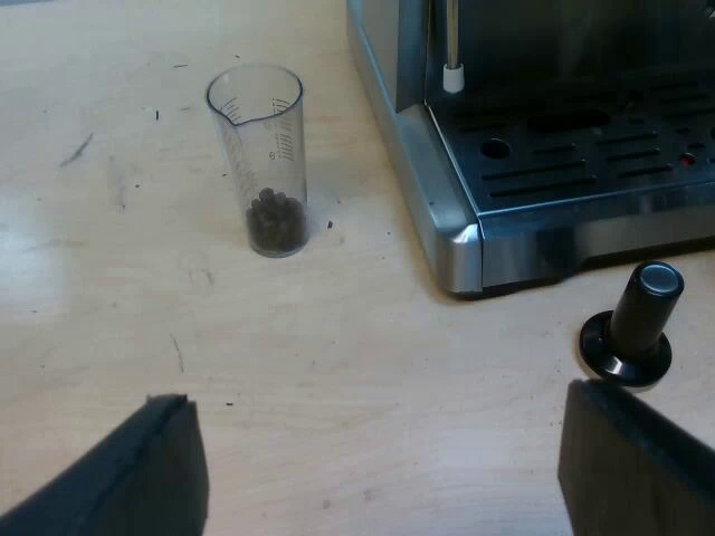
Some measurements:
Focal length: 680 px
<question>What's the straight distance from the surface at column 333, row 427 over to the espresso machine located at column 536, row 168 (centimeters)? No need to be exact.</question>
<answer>20 centimeters</answer>
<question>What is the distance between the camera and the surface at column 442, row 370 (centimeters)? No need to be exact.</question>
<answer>38 centimeters</answer>
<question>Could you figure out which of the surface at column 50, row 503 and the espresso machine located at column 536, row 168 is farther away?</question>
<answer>the espresso machine located at column 536, row 168</answer>
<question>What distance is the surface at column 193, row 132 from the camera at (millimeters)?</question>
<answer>523 millimeters</answer>
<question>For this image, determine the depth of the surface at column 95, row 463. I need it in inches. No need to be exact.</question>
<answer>4 inches</answer>
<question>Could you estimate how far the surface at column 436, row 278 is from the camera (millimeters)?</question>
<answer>413 millimeters</answer>
